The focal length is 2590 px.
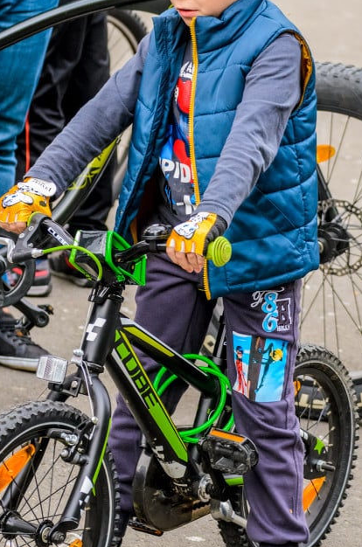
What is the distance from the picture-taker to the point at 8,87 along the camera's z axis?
831cm

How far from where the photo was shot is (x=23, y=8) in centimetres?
803

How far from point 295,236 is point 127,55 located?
6.44 meters

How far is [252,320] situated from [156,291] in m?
0.28

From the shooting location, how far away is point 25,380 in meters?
8.78

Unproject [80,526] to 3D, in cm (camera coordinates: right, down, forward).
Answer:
(-22, 56, 573)

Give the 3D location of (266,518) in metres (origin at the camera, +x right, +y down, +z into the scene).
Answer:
(0.20, 0.58, 6.09)

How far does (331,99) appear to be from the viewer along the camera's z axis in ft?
27.1

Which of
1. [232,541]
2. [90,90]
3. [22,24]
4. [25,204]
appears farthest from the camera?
[90,90]

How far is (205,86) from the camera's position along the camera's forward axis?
5645mm

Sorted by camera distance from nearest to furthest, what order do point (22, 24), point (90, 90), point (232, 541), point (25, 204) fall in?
point (25, 204), point (232, 541), point (22, 24), point (90, 90)

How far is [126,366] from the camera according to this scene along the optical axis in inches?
224

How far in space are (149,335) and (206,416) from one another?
57 cm

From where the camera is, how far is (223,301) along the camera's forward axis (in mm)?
6040

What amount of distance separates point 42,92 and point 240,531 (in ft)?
12.8

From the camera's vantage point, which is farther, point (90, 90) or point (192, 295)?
point (90, 90)

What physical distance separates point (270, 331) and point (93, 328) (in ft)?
2.10

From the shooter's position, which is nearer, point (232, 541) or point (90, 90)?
point (232, 541)

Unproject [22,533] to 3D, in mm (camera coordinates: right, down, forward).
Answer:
(-337, 552, 5501)

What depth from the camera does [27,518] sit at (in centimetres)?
615

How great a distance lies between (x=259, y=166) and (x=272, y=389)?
880 millimetres

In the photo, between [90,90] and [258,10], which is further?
[90,90]

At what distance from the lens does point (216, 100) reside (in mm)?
5622
